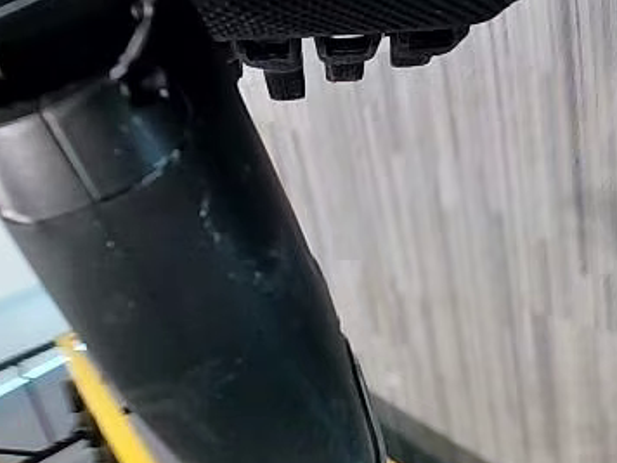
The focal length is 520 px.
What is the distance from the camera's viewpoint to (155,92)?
0.061 meters

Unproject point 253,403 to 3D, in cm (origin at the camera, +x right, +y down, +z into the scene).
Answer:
(-0.9, 2.7, 8.2)

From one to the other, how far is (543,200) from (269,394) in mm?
735

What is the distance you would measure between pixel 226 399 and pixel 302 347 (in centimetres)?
1.4

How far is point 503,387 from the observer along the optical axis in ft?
2.994

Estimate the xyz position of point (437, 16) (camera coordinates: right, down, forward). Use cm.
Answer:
(1.9, -3.2, 7.8)

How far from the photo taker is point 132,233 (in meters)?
0.065

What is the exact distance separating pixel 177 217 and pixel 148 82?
1.7 centimetres

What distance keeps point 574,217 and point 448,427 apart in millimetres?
558

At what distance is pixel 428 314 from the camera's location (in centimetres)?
101.3

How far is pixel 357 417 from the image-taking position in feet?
0.310

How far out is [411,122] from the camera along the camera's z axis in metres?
0.887

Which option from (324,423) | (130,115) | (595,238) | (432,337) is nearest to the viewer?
(130,115)

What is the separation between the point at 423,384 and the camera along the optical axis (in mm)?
1097

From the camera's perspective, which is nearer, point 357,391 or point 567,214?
point 357,391

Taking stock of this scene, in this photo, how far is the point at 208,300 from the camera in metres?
0.074

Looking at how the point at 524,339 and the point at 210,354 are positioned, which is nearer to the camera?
the point at 210,354

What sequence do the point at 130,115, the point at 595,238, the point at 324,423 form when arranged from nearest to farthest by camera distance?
the point at 130,115 < the point at 324,423 < the point at 595,238

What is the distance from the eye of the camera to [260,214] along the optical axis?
7.6cm

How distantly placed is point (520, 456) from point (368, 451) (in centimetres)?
97.3

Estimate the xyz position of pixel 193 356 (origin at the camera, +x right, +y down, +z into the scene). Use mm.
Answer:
(-17, 18, 76)

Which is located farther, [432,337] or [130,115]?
[432,337]

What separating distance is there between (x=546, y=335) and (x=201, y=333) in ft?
2.736
